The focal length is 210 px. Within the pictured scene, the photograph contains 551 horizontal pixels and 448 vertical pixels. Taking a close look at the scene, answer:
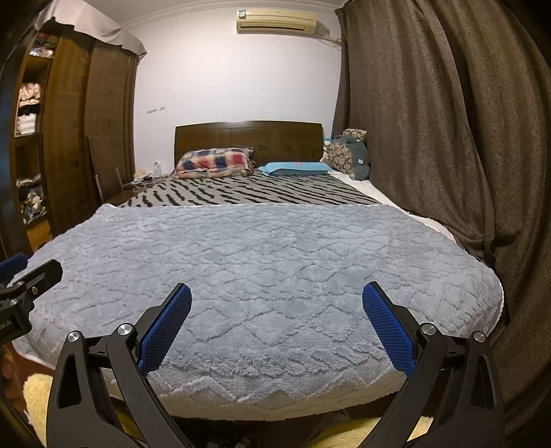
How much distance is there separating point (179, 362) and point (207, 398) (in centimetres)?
7.0

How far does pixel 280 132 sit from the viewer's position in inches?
75.00

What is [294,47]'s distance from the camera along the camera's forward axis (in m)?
1.600

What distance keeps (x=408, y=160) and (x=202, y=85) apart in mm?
1935

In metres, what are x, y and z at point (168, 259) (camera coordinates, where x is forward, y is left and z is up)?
(0.466, 0.256, -0.080)

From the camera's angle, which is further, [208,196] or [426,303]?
[208,196]

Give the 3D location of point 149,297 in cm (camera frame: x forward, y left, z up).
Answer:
(33.2, 23.3, -13.3)

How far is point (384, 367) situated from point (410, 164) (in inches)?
40.85

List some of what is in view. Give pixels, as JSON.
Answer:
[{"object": "yellow rug", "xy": [38, 389]}]

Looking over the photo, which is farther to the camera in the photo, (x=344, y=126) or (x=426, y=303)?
(x=344, y=126)

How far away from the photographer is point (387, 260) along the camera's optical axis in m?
0.464

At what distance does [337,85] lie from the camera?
5.869 ft

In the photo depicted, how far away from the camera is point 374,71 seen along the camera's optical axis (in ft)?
3.690

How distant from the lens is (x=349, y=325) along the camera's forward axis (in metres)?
0.289

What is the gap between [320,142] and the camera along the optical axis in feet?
6.461

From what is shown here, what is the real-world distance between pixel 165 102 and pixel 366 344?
7.899 feet

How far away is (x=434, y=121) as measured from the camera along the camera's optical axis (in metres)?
0.740

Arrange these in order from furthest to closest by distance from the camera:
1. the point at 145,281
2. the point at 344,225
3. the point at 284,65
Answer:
the point at 284,65
the point at 344,225
the point at 145,281
